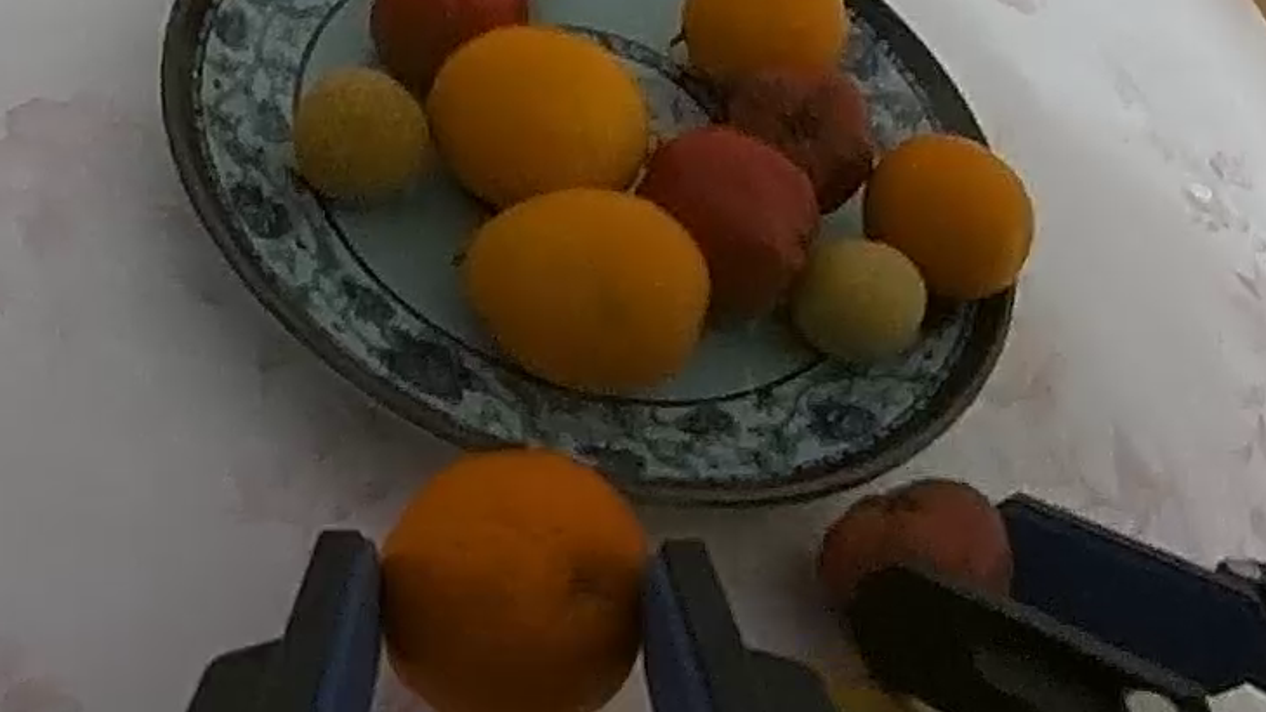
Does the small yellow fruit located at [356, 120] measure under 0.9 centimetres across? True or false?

False.

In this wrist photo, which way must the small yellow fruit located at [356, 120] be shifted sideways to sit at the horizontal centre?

right

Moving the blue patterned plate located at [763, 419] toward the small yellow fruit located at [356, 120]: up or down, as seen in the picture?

up

